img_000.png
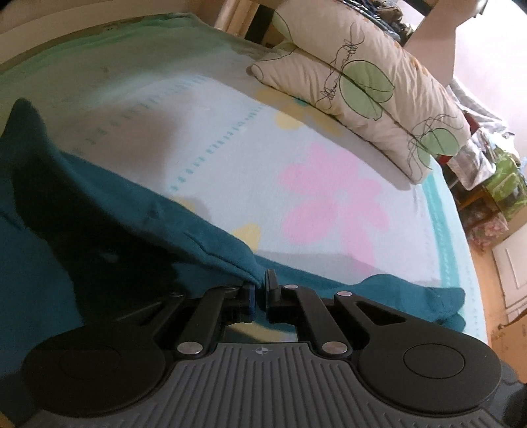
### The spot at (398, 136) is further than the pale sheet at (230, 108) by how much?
My estimate is 0.098 m.

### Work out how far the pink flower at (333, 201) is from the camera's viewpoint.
It's about 0.392 m away.

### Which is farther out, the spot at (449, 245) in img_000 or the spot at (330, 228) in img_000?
The spot at (449, 245) in img_000 is more distant.

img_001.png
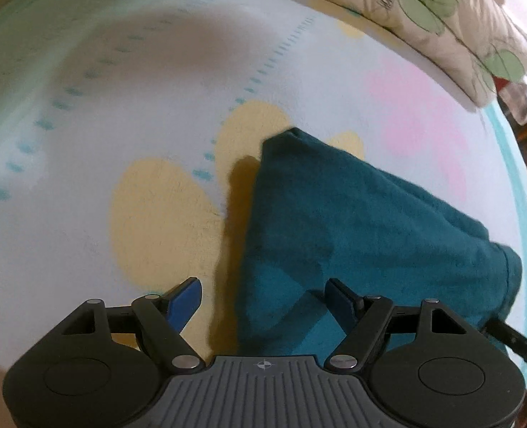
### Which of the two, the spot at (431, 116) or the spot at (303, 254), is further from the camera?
The spot at (431, 116) is more distant.

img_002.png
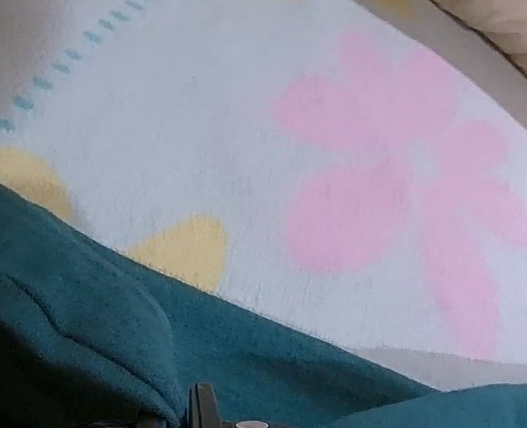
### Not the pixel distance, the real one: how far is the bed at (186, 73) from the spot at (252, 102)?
roughly 0.042 m

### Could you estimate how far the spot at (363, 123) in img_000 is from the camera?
Estimated at 0.544 m.

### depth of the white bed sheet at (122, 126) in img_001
That's 0.151 m.

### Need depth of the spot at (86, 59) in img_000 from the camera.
Maybe 0.366 m.

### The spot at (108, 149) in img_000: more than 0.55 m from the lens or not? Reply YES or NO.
NO

